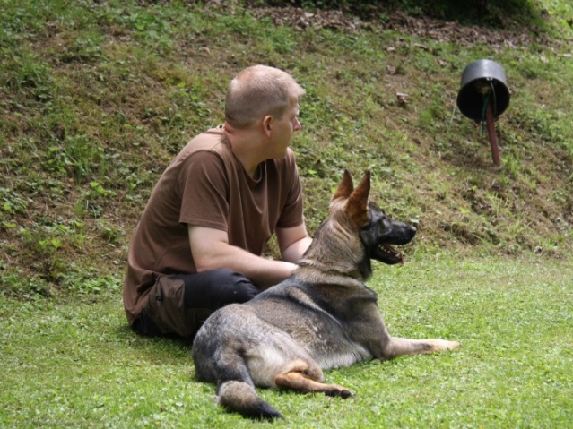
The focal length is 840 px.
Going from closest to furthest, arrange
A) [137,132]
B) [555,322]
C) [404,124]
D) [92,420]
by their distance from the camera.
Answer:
[92,420], [555,322], [137,132], [404,124]

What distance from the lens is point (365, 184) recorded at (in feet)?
19.5

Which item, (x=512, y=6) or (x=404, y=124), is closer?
(x=404, y=124)

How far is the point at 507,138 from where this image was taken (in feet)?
54.9

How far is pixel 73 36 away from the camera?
13689 millimetres

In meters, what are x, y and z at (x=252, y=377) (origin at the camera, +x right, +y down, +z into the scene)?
(-0.21, 1.02, 5.20)

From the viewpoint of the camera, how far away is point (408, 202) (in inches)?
526

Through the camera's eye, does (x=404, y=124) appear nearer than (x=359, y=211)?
No

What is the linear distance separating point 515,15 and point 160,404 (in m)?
19.8

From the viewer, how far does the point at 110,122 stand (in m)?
12.2

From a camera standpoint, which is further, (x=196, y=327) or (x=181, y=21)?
(x=181, y=21)

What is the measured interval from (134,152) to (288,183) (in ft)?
18.1

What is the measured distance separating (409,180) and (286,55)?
3.98m

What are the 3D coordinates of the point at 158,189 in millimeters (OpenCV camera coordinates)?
(-996, -195, 6474)

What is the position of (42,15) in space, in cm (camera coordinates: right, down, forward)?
(-412, -336, 1404)

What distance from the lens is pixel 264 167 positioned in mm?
6639

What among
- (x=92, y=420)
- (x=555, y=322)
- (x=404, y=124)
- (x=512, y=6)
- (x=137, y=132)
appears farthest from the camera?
(x=512, y=6)

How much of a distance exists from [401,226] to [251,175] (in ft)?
3.98

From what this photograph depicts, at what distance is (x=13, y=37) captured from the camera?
13.1 metres

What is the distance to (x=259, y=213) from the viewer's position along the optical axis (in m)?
6.61

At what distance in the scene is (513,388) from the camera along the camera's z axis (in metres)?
5.04

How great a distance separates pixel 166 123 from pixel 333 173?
8.94 ft

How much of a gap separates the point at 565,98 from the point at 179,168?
47.9ft
